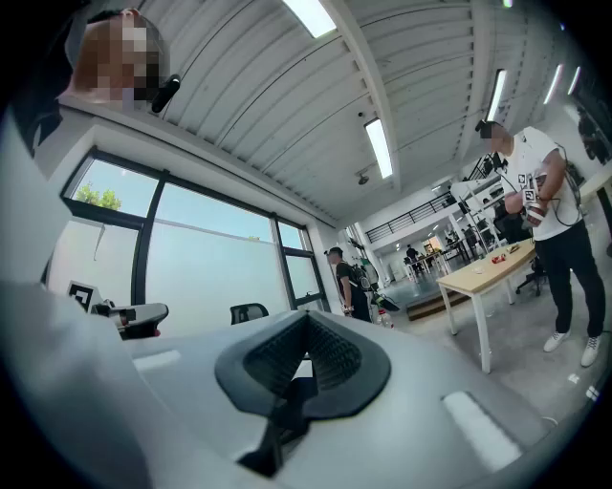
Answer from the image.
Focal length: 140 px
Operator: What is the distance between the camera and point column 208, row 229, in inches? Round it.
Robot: 53
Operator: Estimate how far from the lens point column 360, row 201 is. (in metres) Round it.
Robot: 3.23
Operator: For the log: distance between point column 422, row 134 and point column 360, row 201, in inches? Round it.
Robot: 74
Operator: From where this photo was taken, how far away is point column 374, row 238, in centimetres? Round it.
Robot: 394
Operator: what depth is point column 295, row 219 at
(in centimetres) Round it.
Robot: 265
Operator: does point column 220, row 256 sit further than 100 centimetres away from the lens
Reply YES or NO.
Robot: YES
